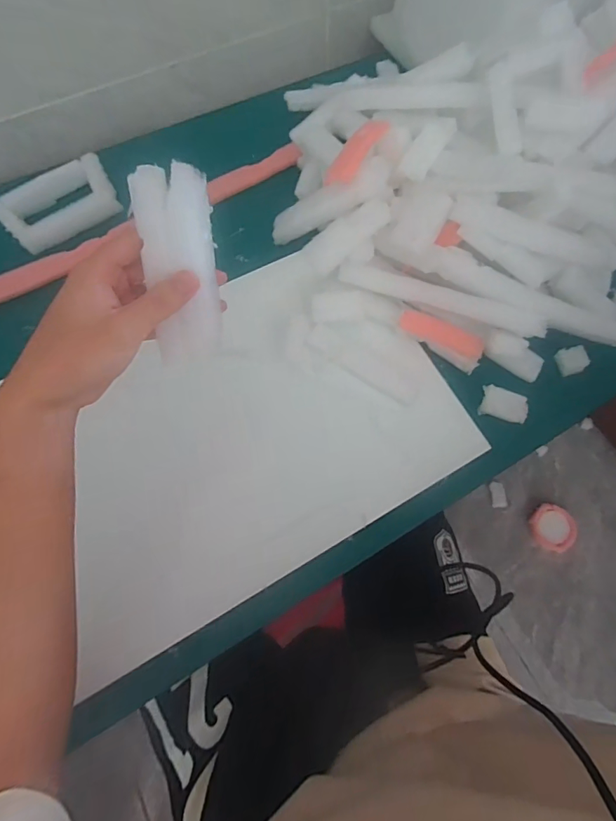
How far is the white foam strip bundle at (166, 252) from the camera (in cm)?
31.2
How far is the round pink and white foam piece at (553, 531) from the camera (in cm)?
111.4
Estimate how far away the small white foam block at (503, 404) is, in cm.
46.3
